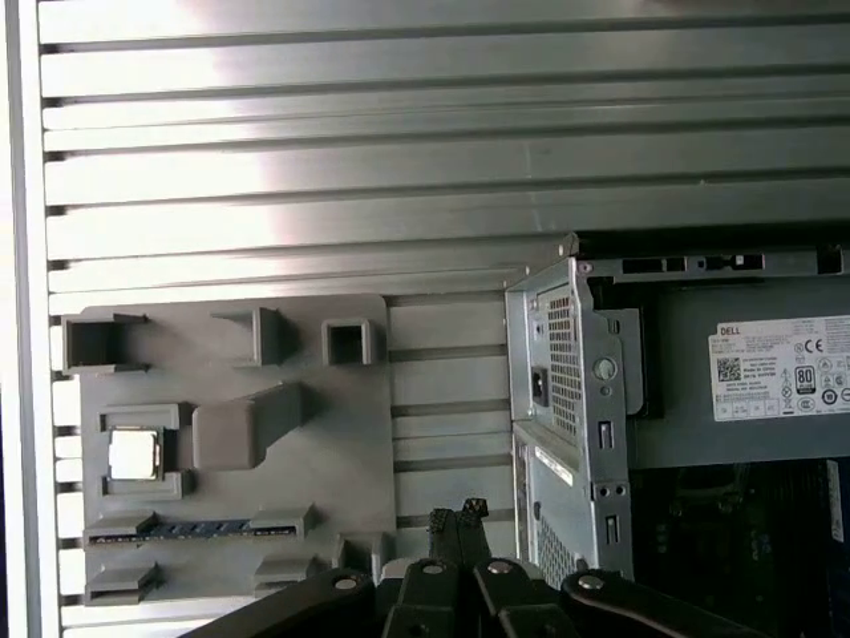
What's the actual width across the cpu in cm? Reply in plain English.
About 3.3 centimeters across.
What depth would a depth sensor at the camera report for the long green memory stick in cm? Reply in plain English.
Its depth is about 35.6 centimeters.
What's the distance between the long green memory stick at column 201, row 529 and the grey fixture plate at column 318, row 439 in cm? Reply in plain English.
About 9.8 centimeters apart.
